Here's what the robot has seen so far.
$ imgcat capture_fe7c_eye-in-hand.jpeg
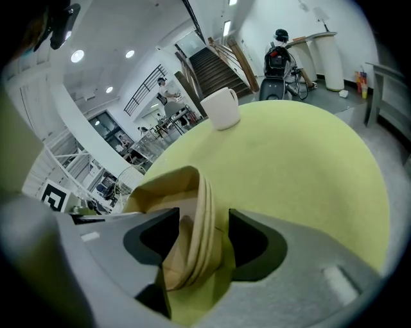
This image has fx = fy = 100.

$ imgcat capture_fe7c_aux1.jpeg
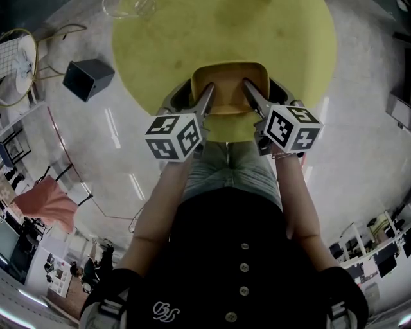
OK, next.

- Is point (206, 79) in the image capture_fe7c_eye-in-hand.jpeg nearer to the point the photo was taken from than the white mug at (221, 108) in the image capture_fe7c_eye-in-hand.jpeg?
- no
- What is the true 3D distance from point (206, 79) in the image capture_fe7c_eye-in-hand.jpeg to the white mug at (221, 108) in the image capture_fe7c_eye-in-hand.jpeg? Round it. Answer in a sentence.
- I get 355 centimeters.
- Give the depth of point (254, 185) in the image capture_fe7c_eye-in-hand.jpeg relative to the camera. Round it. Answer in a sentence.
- The depth is 11 centimeters.
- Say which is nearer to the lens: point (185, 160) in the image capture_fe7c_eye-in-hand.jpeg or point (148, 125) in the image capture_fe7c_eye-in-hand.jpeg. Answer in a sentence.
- Point (185, 160) in the image capture_fe7c_eye-in-hand.jpeg is nearer.
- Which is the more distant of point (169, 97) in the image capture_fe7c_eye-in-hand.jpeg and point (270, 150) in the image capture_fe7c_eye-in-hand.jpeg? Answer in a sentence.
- Point (169, 97) in the image capture_fe7c_eye-in-hand.jpeg lies farther out.
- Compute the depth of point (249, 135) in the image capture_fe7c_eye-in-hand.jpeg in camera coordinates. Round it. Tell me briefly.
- 17 centimeters from the camera.
